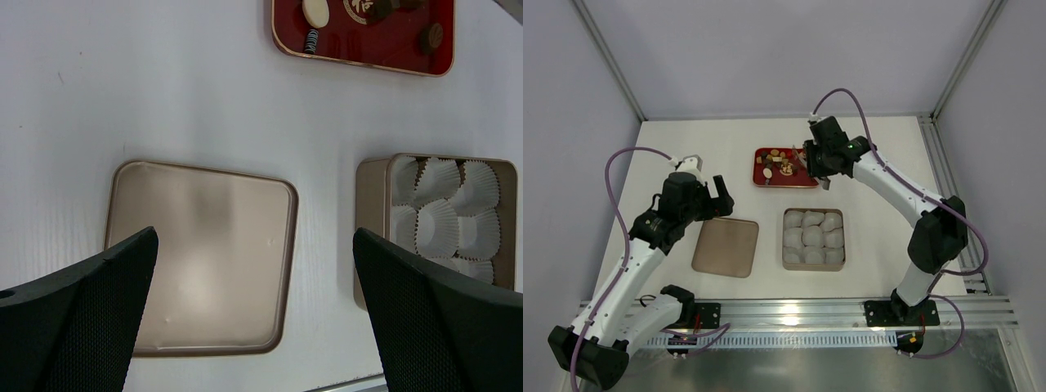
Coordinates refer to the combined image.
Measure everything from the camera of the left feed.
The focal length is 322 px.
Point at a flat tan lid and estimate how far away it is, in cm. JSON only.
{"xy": [200, 257], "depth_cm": 32.3}
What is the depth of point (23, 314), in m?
0.065
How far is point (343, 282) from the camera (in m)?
0.373
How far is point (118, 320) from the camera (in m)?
0.108
